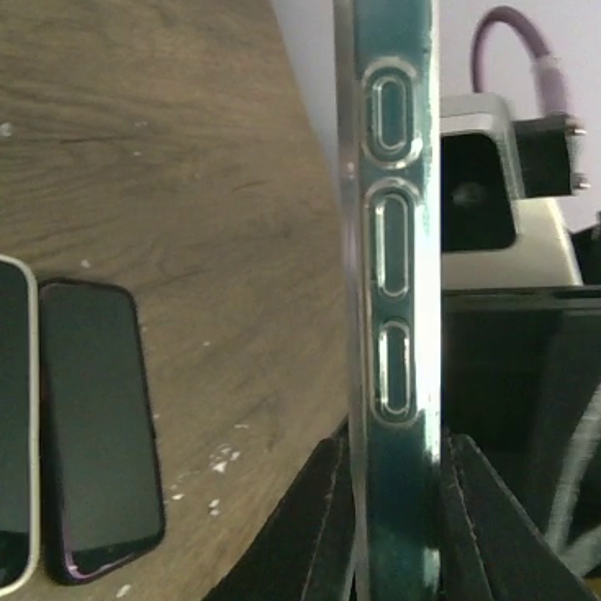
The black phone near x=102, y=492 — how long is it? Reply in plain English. I make the black phone near x=102, y=492 about 6.0 in.
